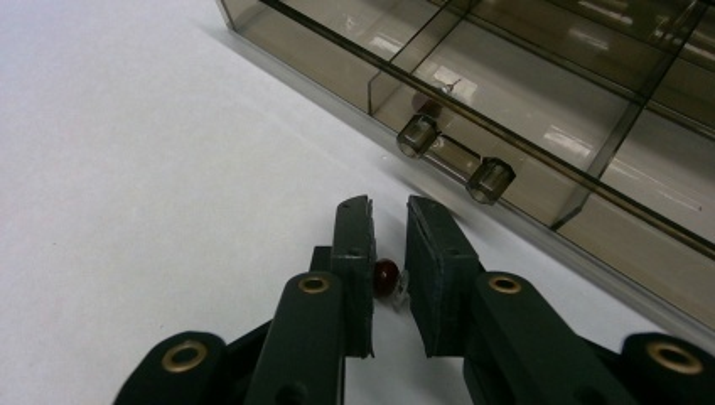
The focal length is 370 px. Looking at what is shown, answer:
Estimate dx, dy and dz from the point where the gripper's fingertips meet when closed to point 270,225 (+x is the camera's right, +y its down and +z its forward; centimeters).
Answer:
(-3.6, 0.1, 0.5)

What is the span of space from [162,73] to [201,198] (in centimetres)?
6.3

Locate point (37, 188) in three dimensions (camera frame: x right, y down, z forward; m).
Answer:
(-0.111, -0.005, 0.126)

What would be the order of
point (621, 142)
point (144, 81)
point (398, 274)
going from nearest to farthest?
1. point (398, 274)
2. point (621, 142)
3. point (144, 81)

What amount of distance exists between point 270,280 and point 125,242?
5.0 centimetres

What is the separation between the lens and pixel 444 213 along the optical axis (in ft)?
0.276

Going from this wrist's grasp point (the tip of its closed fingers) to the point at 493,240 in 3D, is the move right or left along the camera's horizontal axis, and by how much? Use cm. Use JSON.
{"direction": "right", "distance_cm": 3.3}

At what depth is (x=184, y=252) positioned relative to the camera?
115 mm

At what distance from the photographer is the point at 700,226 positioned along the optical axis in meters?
0.112

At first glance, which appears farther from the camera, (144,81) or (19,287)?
(144,81)

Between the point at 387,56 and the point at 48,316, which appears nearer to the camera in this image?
the point at 48,316

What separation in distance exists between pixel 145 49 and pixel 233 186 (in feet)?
0.268

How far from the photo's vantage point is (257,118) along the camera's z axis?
13.6 centimetres

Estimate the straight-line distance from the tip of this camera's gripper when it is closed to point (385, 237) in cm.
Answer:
0.5

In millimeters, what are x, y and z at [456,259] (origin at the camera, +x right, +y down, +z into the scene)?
(18, 10, 67)

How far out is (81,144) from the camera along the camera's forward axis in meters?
0.134

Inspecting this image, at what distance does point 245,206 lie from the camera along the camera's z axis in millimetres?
121

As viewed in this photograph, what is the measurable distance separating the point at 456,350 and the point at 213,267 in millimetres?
76

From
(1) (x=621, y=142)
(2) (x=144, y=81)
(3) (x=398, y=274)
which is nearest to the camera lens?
(3) (x=398, y=274)

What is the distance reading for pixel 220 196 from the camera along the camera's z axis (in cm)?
12.3

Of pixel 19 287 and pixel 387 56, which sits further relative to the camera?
pixel 387 56

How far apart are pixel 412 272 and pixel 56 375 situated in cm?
10.2

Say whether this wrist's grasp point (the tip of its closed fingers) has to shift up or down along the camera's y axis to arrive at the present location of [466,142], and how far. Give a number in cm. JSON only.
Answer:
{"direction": "up", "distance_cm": 2.4}

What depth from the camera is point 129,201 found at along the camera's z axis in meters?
0.123

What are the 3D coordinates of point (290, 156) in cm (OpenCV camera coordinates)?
(-2.3, -1.6, 12.9)

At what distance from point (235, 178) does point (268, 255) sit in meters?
0.031

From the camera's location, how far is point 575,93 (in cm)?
13.6
